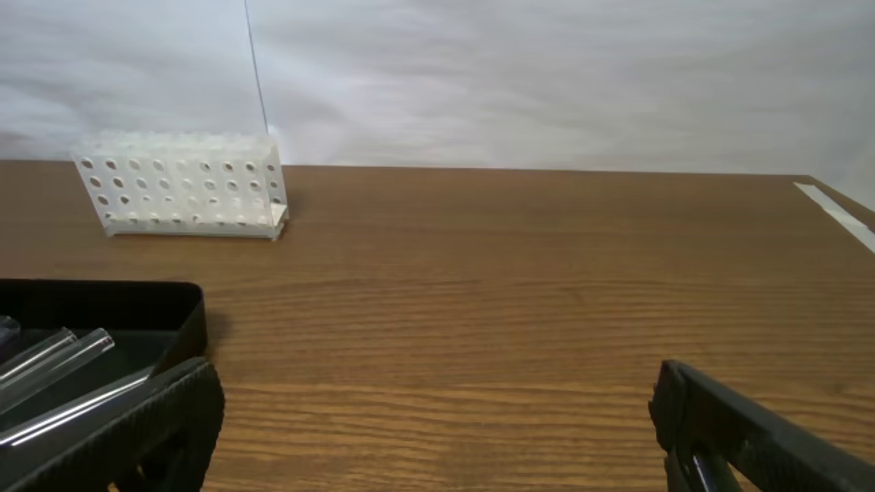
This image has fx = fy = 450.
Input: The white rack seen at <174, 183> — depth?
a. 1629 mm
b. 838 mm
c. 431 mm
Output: c. 431 mm
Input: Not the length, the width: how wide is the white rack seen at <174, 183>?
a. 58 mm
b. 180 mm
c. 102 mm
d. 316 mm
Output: c. 102 mm
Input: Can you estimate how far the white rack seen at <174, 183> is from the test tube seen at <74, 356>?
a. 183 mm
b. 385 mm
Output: a. 183 mm
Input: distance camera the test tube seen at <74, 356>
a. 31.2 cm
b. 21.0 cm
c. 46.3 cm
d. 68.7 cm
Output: a. 31.2 cm
